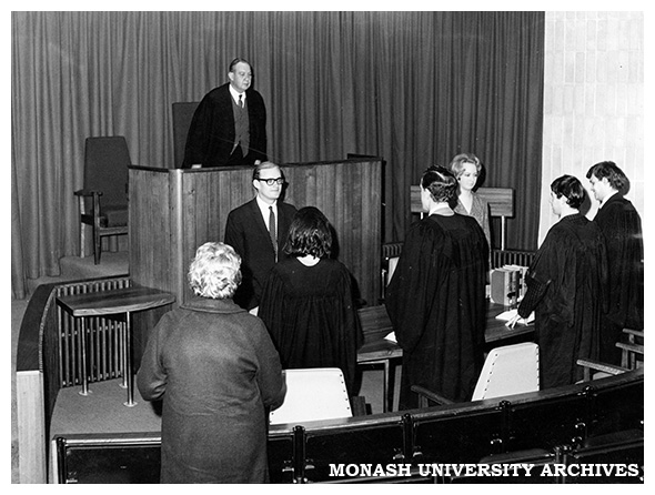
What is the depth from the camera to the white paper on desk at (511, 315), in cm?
614.8
